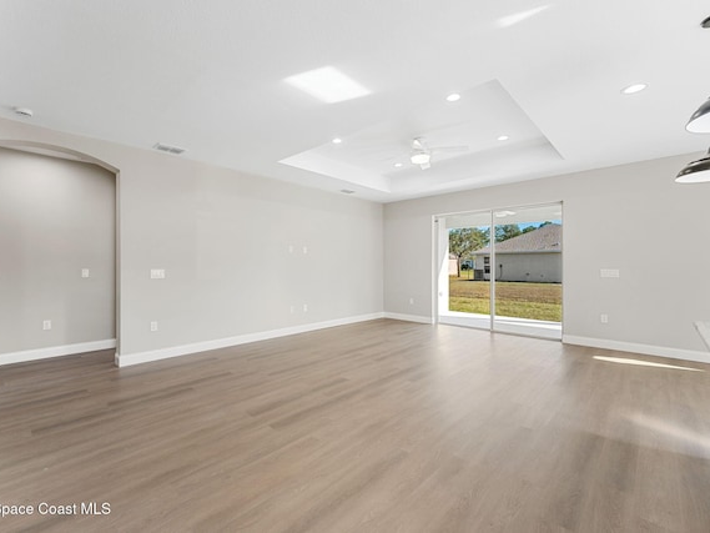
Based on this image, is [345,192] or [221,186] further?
[345,192]

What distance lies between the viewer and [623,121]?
3556mm

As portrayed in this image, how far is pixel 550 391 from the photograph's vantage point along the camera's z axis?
335 centimetres

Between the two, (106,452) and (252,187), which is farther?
(252,187)

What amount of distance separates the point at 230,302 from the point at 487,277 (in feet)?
16.1

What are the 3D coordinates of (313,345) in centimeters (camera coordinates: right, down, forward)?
(-69, 129, 514)

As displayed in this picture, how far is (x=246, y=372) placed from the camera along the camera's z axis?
3791 millimetres

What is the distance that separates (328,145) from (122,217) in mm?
3036

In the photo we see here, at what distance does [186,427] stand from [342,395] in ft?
4.65

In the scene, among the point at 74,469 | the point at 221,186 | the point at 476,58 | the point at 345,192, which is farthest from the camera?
the point at 345,192

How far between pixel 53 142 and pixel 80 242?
5.61 ft

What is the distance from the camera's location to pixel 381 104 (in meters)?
3.06

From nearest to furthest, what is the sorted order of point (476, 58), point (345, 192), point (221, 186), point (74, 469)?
point (74, 469) → point (476, 58) → point (221, 186) → point (345, 192)

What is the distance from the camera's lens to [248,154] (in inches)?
172

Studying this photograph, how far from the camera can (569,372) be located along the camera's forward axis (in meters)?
3.95

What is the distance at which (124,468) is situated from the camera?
6.41 ft

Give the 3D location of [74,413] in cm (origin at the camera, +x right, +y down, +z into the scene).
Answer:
(-249, 130, 266)

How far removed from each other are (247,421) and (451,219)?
5.95 meters

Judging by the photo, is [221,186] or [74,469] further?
[221,186]

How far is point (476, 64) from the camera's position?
97.0 inches

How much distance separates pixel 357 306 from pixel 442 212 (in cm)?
283

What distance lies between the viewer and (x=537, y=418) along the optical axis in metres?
2.76

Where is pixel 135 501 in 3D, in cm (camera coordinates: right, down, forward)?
(-122, 130, 168)
